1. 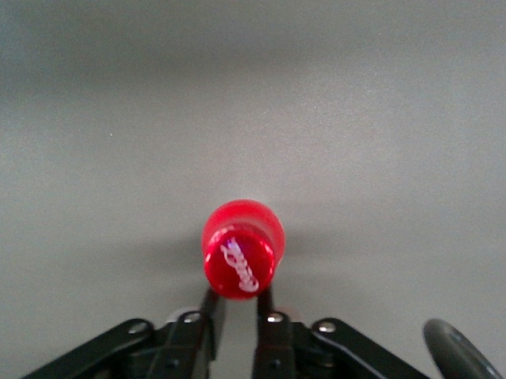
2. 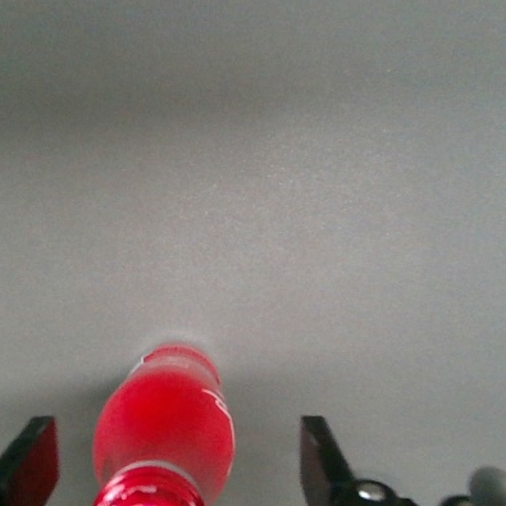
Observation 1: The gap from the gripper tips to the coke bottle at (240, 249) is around 3 cm.
